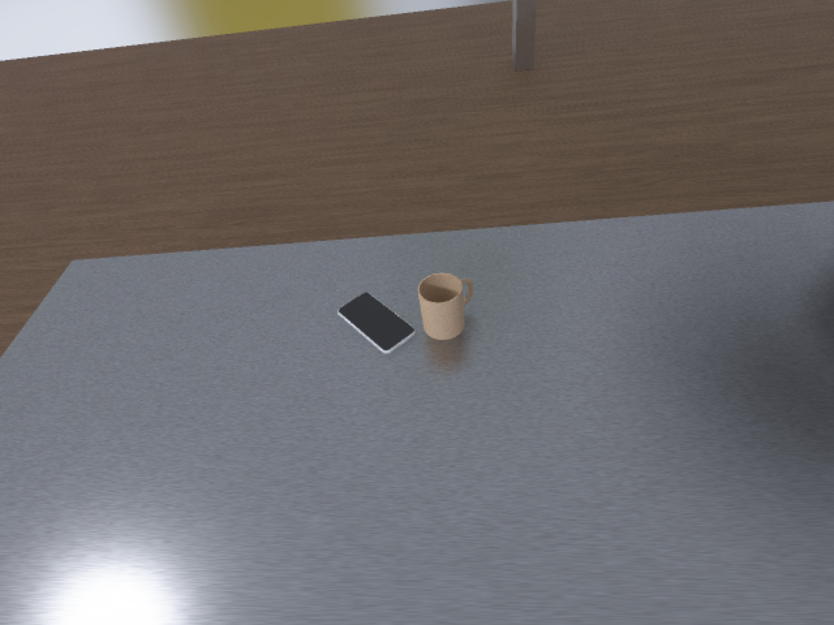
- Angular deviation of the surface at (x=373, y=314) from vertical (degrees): 90°
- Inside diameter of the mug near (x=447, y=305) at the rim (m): 0.07 meters
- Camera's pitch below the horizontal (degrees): 45°
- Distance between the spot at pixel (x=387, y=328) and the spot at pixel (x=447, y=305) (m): 0.14 meters
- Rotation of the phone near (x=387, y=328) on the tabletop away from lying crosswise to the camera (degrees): 49°
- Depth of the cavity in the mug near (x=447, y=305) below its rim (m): 0.09 meters
